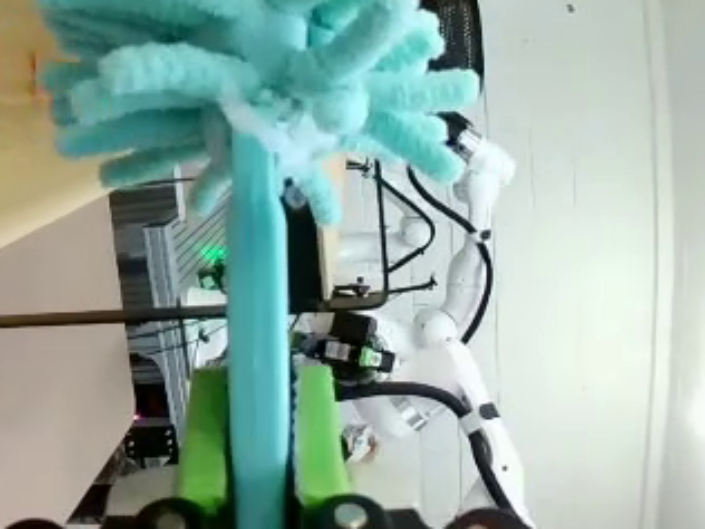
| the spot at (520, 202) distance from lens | 3956 mm |
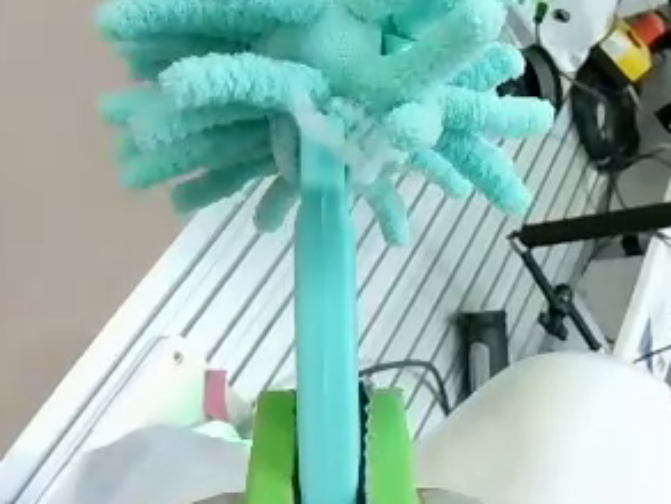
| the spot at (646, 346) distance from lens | 1074 mm |
